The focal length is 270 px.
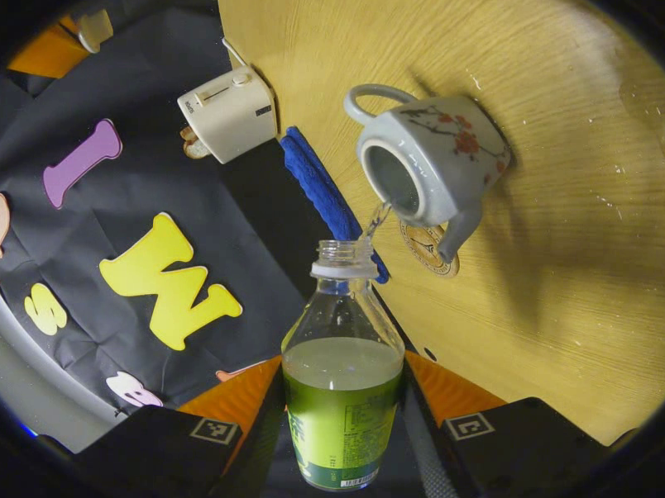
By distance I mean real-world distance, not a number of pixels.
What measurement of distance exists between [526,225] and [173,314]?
29.28 inches

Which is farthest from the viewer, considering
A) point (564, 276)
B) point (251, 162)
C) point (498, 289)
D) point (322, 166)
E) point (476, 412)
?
point (251, 162)

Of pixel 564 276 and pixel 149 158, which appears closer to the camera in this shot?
pixel 564 276

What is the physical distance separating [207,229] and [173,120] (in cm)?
33.3

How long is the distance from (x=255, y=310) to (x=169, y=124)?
58.6cm

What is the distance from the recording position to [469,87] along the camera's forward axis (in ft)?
0.318

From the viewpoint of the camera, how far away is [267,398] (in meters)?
0.090

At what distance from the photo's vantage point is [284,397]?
11.1 cm

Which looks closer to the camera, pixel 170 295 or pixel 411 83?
pixel 411 83

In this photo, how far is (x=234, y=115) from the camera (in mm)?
356

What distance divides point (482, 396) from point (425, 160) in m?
0.107

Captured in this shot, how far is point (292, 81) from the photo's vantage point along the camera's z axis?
285 mm

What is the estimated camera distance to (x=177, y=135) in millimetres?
508

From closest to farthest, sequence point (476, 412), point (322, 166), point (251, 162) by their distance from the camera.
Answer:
point (476, 412)
point (322, 166)
point (251, 162)

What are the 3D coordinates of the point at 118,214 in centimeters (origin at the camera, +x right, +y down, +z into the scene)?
(-53.7, -9.9, 49.9)

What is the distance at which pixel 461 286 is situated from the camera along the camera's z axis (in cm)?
25.1

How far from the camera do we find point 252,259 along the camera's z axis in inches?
23.83

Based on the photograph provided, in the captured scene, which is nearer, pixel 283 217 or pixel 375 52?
pixel 375 52

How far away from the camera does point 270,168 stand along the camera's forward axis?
58.2 cm

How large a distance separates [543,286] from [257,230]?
56.2 centimetres

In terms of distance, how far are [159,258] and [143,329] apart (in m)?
0.262

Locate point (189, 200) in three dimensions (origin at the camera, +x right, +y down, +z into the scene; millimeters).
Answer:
(-331, -128, 540)

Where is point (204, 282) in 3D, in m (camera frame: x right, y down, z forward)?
(-0.315, 0.092, 0.593)
